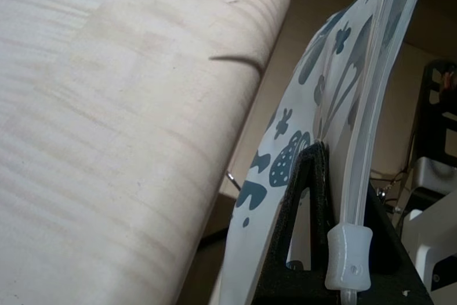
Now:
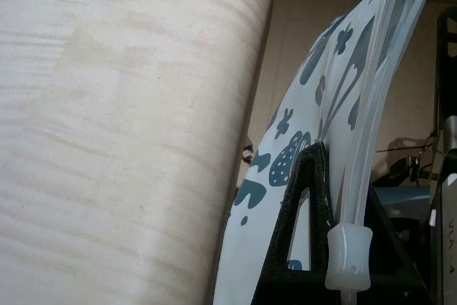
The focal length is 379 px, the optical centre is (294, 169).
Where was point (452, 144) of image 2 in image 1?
[419, 183]
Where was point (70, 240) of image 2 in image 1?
[65, 202]
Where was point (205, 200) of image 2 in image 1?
[198, 189]
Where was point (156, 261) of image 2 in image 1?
[145, 236]
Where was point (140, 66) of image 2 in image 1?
[157, 53]
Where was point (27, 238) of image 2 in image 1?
[23, 193]
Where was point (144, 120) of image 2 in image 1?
[153, 104]
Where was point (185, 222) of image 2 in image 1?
[177, 206]
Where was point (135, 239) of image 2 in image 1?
[129, 213]
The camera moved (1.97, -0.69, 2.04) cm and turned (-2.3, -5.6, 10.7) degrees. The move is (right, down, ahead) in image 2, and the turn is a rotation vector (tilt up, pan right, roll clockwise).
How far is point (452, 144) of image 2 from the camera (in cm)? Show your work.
Match in image 1: (419, 183)
Lens distortion: small
With the camera's turn undone = (419, 183) rotated by (2.3, 5.6, -10.7) degrees = (460, 140)
Parallax in x = 460 − 452 = 8 px, too small to triangulate
Estimated depth ≈ 48.2 cm
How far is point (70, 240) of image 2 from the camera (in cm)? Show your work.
Match in image 1: (65, 202)
Lens distortion: small
With the camera's turn undone = (65, 202) rotated by (2.3, 5.6, -10.7) degrees = (122, 222)
Parallax in x = 122 − 70 = 52 px
Pixels from centre = 122 − 294 = -172 px
Depth = (focal length × move right − pixels from centre × move ahead) / parallax = (379 × 1.97 − (-172) × 2.04) / 52 = (746.63 − (-350.88)) / 52 = 1097.51 / 52 = 21.1 cm
